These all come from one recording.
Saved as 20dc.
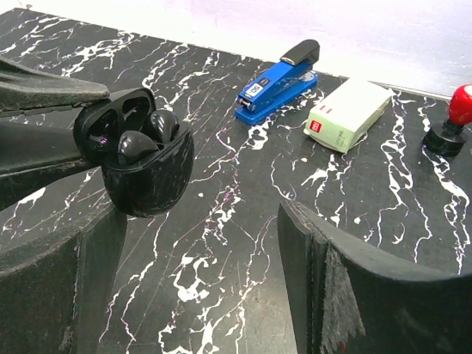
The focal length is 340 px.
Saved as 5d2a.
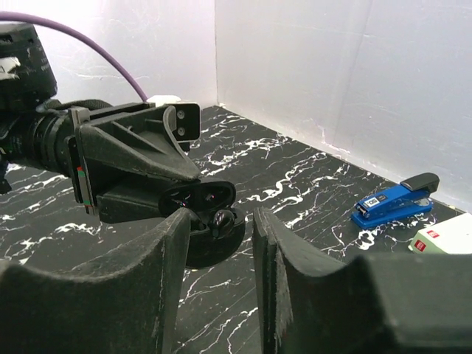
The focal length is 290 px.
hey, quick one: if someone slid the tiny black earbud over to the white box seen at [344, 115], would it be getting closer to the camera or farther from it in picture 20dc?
farther
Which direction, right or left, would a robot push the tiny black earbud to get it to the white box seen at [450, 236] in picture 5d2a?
right
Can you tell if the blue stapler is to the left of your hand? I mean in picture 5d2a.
no
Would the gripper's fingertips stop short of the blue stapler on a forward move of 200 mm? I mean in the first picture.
yes
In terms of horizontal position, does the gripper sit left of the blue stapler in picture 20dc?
yes
